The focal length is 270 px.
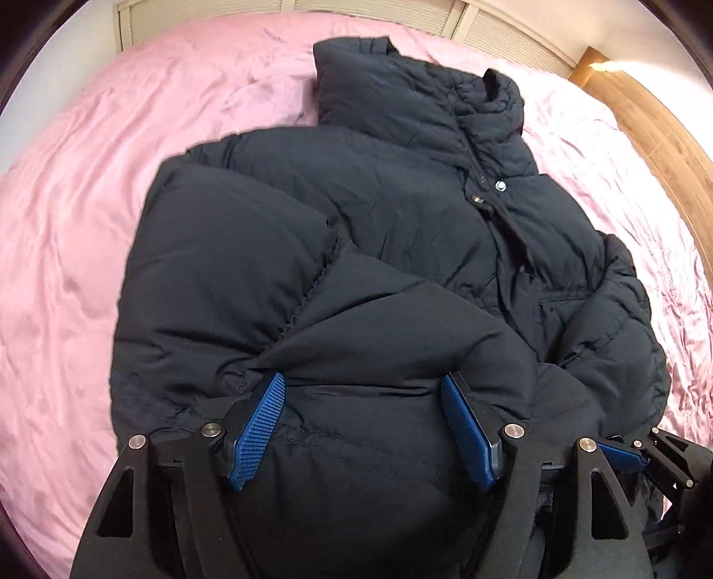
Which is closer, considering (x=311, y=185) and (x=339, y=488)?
(x=339, y=488)

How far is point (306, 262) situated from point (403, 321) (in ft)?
0.158

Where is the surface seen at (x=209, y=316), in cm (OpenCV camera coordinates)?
(-6.3, 0.5, 10.1)

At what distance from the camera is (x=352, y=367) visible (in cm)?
10.1

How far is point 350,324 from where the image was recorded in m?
0.103

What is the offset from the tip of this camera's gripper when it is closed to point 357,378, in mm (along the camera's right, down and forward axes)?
(-1, -6, -28)

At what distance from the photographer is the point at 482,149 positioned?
215mm

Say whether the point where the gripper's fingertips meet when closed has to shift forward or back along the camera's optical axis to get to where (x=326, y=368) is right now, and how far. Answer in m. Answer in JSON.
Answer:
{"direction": "back", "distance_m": 0.028}

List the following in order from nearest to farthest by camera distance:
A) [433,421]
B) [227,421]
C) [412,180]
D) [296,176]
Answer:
[227,421], [433,421], [296,176], [412,180]

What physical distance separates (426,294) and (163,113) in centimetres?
35.3

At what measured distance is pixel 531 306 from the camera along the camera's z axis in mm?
174

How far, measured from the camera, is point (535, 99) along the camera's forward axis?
520mm

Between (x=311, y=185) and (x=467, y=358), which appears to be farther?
(x=311, y=185)

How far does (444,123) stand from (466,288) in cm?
15.5

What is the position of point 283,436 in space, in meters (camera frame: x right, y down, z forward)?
(-0.029, 0.049, 0.091)

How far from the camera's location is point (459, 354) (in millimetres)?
102

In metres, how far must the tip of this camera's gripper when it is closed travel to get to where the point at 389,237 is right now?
0.077

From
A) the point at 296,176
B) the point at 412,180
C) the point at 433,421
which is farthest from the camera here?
the point at 412,180

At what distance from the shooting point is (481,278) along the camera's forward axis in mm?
168

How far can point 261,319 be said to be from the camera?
11.0cm

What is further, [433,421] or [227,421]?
[433,421]

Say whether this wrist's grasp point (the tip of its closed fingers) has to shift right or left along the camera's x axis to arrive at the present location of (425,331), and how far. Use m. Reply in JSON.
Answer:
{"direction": "right", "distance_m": 0.025}

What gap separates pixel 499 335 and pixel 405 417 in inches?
2.07

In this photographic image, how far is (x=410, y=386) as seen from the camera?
10.4 centimetres

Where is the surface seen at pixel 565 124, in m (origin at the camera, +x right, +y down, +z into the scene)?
(0.606, -0.534, 0.511)

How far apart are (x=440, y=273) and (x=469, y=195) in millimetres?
81

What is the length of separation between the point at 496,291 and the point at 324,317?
4.89 inches
